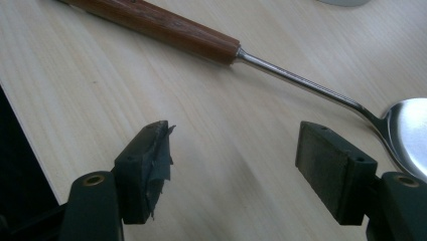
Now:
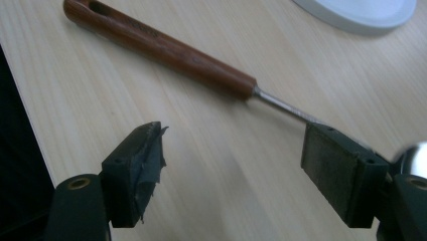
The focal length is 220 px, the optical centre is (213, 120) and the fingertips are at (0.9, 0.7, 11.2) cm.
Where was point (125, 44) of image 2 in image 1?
[102, 13]
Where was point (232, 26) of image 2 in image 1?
out of view
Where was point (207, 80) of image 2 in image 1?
[190, 46]
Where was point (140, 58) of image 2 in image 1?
[119, 28]
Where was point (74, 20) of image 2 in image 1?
out of view
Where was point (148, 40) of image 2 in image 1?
[126, 6]
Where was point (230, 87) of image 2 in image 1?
[213, 51]
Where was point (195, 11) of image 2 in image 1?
out of view
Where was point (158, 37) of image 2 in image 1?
[135, 2]
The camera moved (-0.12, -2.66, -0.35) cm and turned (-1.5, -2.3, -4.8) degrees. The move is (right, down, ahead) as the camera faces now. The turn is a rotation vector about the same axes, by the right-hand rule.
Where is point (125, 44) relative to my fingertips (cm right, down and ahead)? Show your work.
Same point in image 1: (102, 13)
Lens distortion: small
Without the rotation = (102, 13) rotated by (1.5, 2.3, 4.8) degrees = (121, -1)
Disparity in y = -1 − 44 = -45 px
Pixels from centre = -1 − 120 = -121 px
Depth = (focal length × move down − pixels from centre × move ahead) / disparity = (220 × (-2.66) − (-121) × (-0.35)) / (-45) = (-585.2 − 42.35) / (-45) = -627.55 / (-45) = 13.9 cm
Right of the camera = (x − centre x) × depth / focal length = (125 − 213) × 13.9 / 220 = -5.6 cm
Down from the camera = (y − centre y) × depth / focal length = (44 − 120) × 13.9 / 220 = -4.8 cm
Offset = (right, down, depth) − fingertips = (-5.6, -4.8, 13.9) − (0.9, 0.7, 11.2) = (-6.5, -5.5, 2.7) cm
Between the fingers? no
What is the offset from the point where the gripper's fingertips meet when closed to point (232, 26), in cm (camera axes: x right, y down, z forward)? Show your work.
Same point in image 1: out of view, so can't triangulate
Depth by eye ≈ 17.6 cm
Right of the camera = (x − centre x) × depth / focal length = (232 − 213) × 17.6 / 220 = 1.5 cm
Down from the camera = (y − centre y) × depth / focal length = (26 − 120) × 17.6 / 220 = -7.5 cm
Offset = (right, down, depth) − fingertips = (1.5, -7.5, 17.6) − (0.9, 0.7, 11.2) = (0.6, -8.2, 6.4) cm
Between the fingers? no
